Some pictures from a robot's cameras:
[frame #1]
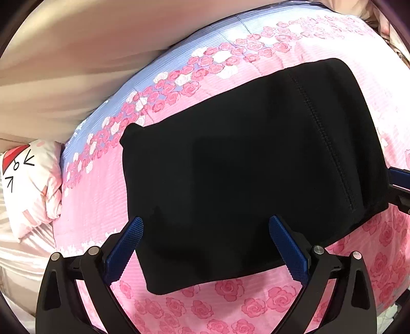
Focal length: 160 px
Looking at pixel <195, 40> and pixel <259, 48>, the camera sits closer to pixel <259, 48>.
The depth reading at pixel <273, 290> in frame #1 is 13.1 centimetres.
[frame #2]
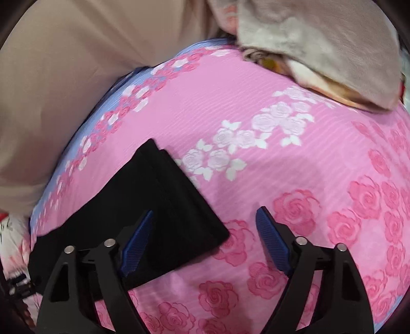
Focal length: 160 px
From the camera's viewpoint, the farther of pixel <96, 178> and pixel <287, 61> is pixel <96, 178>.
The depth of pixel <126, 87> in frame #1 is 36.5 centimetres.
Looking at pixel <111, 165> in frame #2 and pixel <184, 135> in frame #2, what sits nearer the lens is pixel <184, 135> in frame #2.
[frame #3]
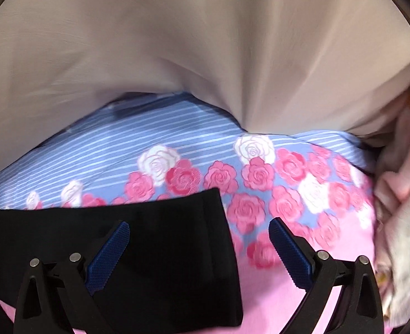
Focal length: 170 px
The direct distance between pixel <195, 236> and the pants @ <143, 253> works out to 4.9 centimetres.
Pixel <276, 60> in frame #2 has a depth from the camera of 19.9 centimetres.
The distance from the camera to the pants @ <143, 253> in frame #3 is 12.9 centimetres.
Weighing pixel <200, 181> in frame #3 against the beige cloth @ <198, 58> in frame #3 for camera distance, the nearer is the beige cloth @ <198, 58> in frame #3.
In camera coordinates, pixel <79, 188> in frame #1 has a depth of 34.8 centimetres.
